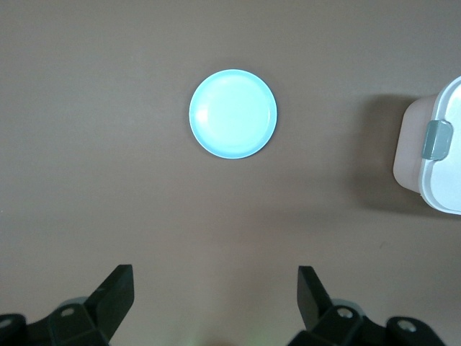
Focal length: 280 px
### For a two-finger grasp, how wide is the blue plate, in millimetres?
183

### Tell me the distance between the box at (x=435, y=155) and the blue plate at (x=232, y=112). Measure in millimetres.
380

### What's the depth of the blue plate in this frame, in millimetres?
602

